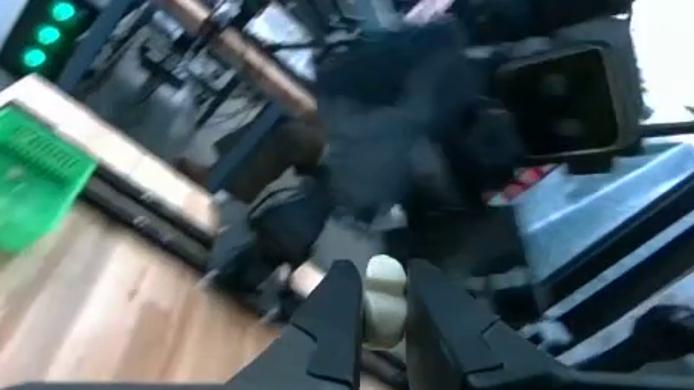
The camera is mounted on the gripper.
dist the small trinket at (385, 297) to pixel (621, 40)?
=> About 16.3 cm
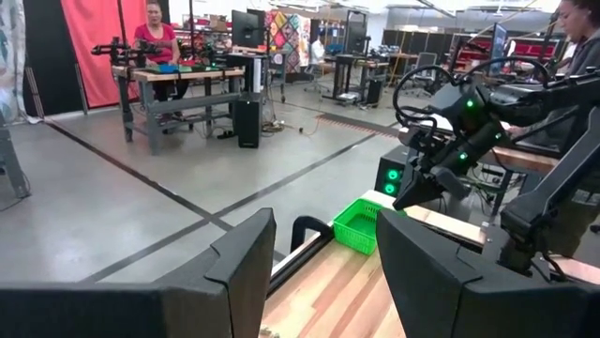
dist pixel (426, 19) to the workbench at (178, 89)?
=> About 413.2 cm
